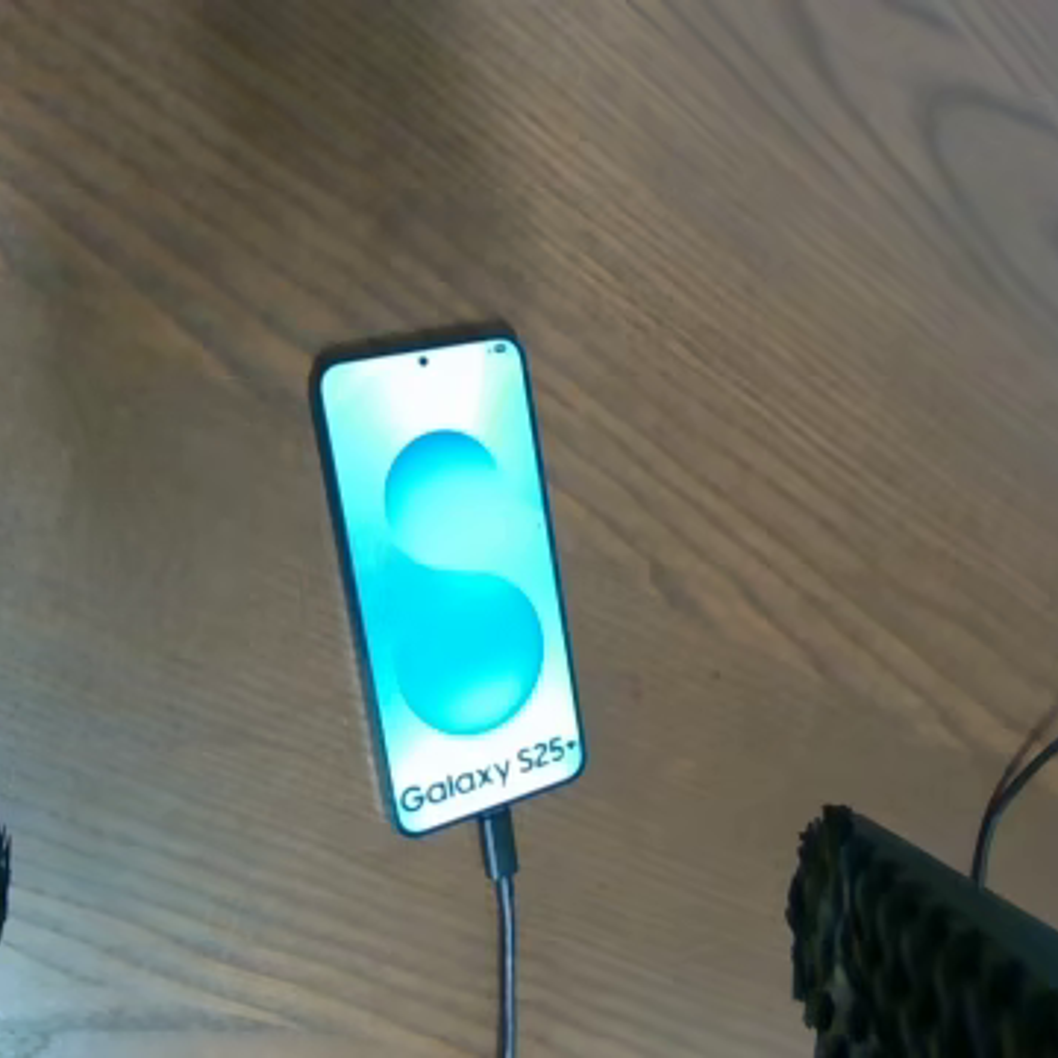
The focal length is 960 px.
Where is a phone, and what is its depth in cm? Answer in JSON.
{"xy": [421, 395], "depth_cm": 30.5}
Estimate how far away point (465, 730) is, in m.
0.32
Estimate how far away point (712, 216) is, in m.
0.36
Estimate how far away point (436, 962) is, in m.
0.33
